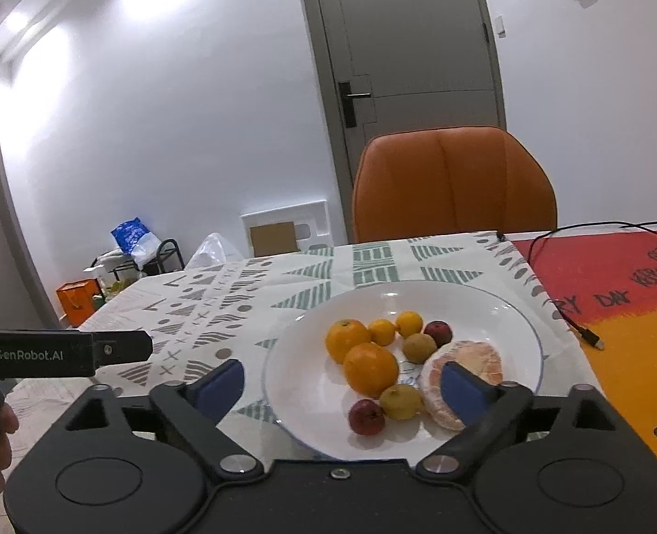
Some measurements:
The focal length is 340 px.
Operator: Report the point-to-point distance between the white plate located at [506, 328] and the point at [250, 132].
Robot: ~1.66 metres.
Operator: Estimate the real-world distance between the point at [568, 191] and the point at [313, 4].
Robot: ~1.42 metres.
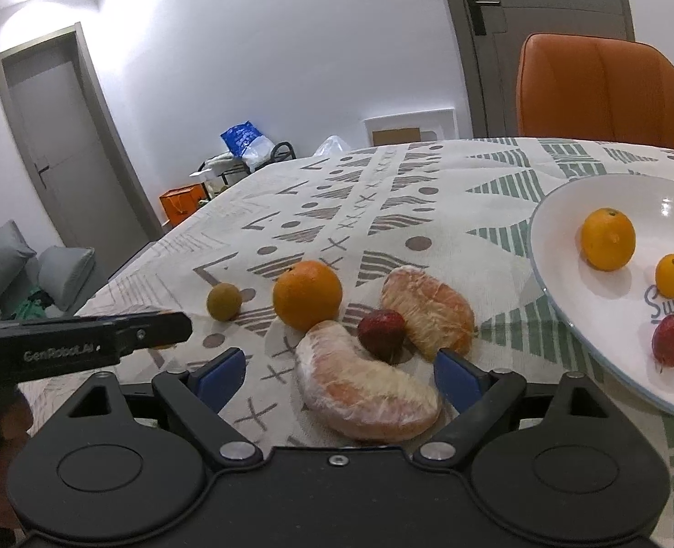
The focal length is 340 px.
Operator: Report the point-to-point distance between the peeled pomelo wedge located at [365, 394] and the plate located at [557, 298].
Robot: ~0.09 metres.
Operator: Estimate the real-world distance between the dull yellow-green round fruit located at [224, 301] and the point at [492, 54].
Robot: ~1.56 metres.
